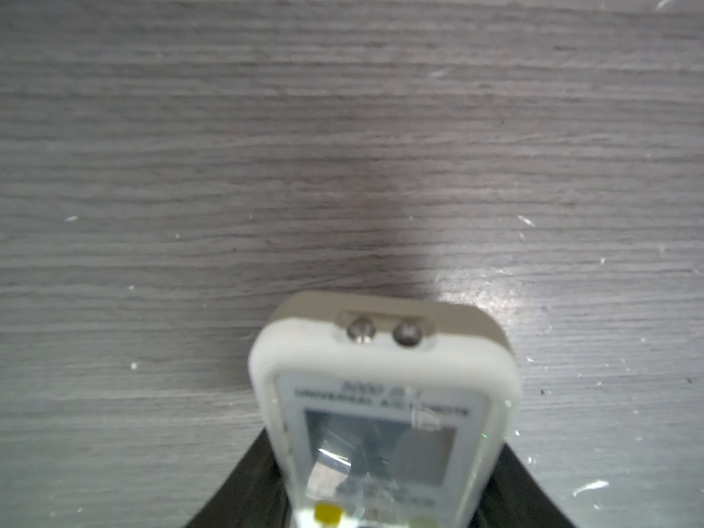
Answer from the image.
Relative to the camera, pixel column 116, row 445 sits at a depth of 12 cm.
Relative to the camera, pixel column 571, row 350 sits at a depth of 10 cm.
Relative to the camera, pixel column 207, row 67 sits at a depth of 7 cm.
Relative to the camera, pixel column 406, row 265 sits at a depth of 9 cm.
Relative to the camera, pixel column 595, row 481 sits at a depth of 13 cm.
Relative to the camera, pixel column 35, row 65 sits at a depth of 7 cm.
